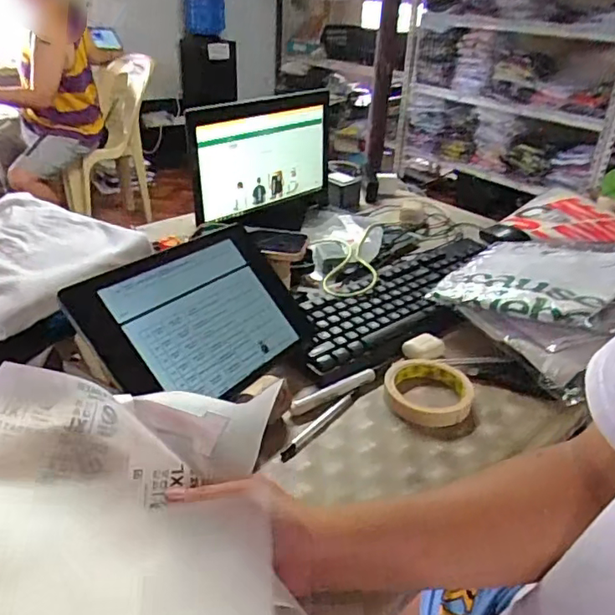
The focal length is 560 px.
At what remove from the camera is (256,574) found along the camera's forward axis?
343 mm

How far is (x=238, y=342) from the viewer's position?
587mm

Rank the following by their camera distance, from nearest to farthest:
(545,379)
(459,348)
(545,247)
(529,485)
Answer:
(529,485)
(545,379)
(459,348)
(545,247)

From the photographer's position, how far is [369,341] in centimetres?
68.5

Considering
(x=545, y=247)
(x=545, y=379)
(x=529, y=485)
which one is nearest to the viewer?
(x=529, y=485)

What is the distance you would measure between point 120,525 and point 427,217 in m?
0.857

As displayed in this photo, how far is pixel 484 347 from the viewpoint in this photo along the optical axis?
28.53 inches

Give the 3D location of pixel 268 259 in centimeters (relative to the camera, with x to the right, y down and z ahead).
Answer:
(-4.8, -5.9, 68.8)

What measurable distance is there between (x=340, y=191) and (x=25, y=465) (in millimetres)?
867

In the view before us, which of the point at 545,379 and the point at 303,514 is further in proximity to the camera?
the point at 545,379

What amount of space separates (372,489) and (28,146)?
8.431ft

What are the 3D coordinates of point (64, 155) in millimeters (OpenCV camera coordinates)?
(-1119, -700, 2565)

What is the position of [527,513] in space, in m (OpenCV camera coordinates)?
(0.151, 0.141, 0.383)

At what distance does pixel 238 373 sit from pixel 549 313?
0.362 meters

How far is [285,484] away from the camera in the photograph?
0.502 m

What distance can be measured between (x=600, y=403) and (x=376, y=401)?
0.267 metres

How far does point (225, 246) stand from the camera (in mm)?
645

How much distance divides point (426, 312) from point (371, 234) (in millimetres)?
273

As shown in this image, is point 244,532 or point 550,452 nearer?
point 244,532

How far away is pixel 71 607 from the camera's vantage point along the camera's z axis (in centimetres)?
30.6

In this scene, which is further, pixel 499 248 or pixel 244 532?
pixel 499 248

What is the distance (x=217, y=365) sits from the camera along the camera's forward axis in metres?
0.554

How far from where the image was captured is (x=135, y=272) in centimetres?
54.4
